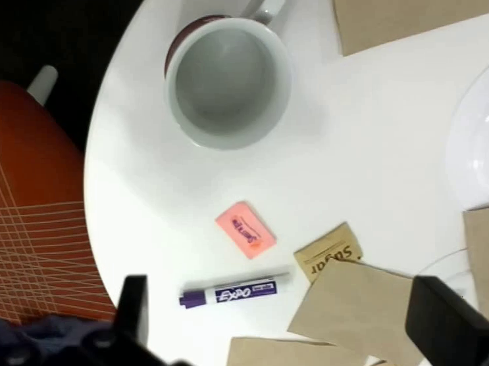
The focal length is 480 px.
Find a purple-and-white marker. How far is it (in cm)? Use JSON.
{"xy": [262, 286], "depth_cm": 51.1}
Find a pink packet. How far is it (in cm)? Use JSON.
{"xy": [239, 222], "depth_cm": 48.2}
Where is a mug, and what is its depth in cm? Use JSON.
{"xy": [227, 61], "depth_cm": 41.5}
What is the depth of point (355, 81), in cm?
43.3
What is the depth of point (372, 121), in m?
0.451
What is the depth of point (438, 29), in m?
0.418
